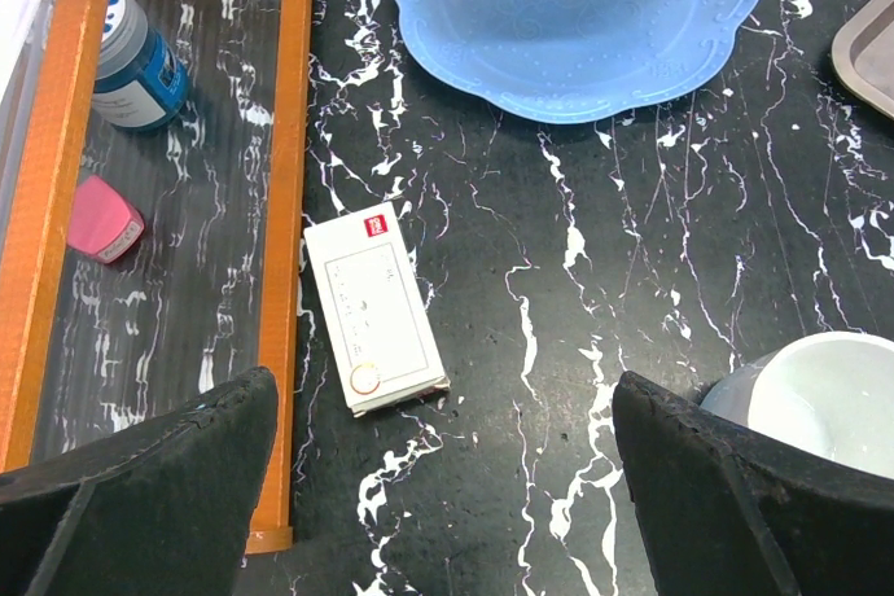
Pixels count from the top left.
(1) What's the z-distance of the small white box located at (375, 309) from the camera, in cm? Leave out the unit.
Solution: 31.2
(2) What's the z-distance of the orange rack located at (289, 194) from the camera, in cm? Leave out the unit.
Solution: 34.8
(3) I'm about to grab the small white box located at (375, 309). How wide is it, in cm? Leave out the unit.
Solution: 5.5
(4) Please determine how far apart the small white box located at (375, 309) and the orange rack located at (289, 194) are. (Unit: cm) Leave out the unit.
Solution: 9.9
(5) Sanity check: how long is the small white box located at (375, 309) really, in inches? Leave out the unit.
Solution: 4.5
